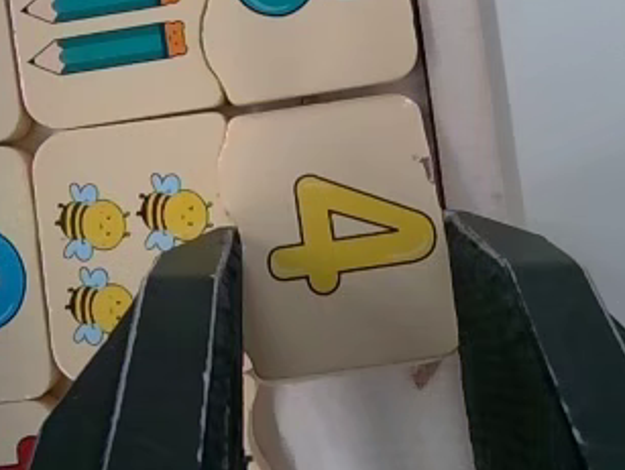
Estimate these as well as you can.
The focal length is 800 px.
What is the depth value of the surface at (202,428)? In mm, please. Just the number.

65

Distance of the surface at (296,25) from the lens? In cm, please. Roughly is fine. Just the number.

11

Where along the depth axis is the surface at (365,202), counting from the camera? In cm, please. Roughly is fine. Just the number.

11

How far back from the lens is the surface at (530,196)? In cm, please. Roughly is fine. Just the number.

11

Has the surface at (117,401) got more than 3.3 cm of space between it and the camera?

Yes.

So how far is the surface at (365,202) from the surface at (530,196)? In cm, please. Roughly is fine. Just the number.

2

